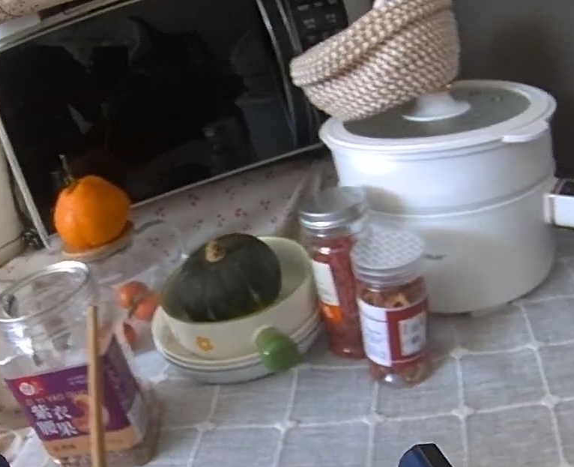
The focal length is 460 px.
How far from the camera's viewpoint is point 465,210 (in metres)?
0.467

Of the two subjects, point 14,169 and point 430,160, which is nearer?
point 430,160

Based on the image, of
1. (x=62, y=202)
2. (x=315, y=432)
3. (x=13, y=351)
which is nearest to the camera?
(x=13, y=351)

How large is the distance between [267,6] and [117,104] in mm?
219

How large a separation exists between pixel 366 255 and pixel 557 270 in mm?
259

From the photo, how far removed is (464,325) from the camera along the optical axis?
511 mm

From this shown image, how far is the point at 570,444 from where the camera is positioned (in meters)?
0.351

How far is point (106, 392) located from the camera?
0.399 metres

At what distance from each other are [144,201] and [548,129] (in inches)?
18.87

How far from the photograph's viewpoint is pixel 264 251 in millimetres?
530

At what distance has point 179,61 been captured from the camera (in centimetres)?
64.3

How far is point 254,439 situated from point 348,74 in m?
0.339

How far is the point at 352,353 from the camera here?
0.504m

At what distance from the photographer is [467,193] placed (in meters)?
0.459

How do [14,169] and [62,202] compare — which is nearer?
[62,202]

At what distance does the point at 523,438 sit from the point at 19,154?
2.006 ft

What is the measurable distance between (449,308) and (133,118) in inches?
16.71

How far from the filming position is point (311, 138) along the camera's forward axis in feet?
2.383

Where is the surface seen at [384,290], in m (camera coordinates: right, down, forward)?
(0.076, 0.043, 0.425)

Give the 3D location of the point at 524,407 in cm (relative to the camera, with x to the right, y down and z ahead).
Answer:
(19.4, 13.1, 39.7)

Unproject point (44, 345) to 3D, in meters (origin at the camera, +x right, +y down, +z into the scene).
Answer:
(-0.181, 0.082, 0.382)

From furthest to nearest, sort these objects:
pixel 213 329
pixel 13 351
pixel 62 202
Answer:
pixel 62 202 > pixel 213 329 > pixel 13 351

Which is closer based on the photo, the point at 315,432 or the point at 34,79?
the point at 315,432
